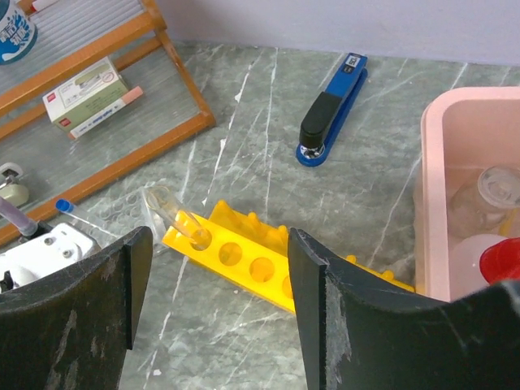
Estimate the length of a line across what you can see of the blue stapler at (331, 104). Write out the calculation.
Real span ≈ 15.0 cm
Opposite edges: (302, 163), (357, 54)
Span in the image = √((357 - 302)² + (163 - 54)²) = 122 px
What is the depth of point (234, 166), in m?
0.452
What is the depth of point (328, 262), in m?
0.101
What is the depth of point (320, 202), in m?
0.411
